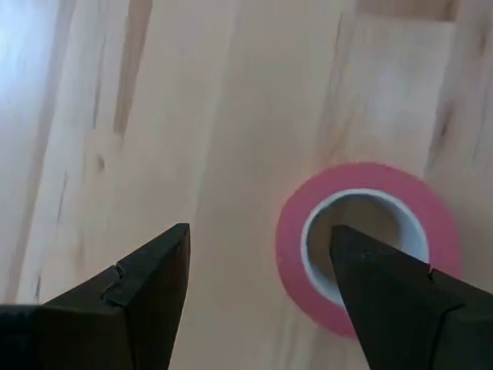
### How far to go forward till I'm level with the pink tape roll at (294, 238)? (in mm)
Roughly 11 mm ahead of the tips.

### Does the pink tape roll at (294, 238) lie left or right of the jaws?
Right!

